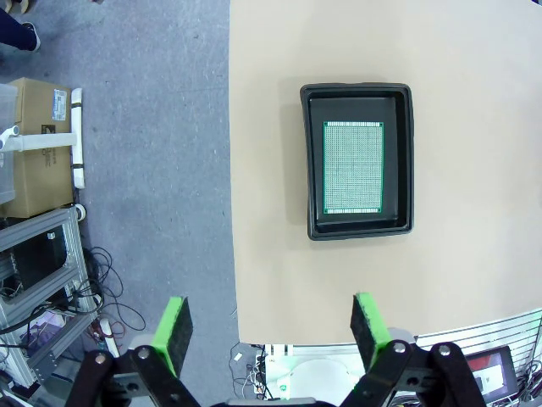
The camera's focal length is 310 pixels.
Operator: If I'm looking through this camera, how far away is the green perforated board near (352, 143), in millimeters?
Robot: Roughly 377 mm.
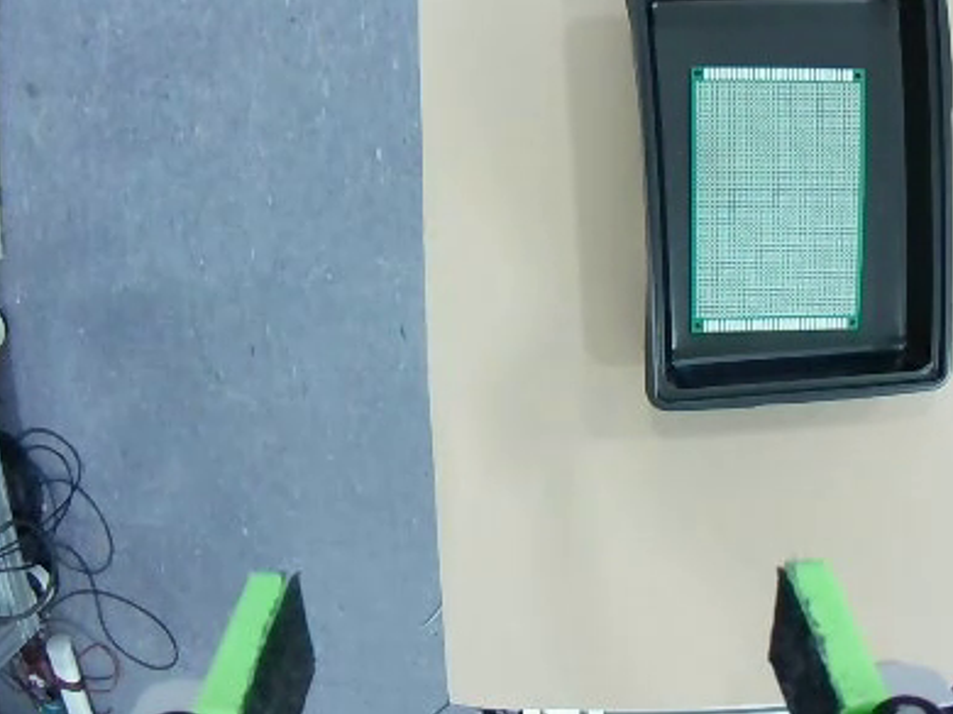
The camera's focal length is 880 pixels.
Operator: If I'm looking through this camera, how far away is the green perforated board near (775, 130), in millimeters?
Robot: Roughly 377 mm.
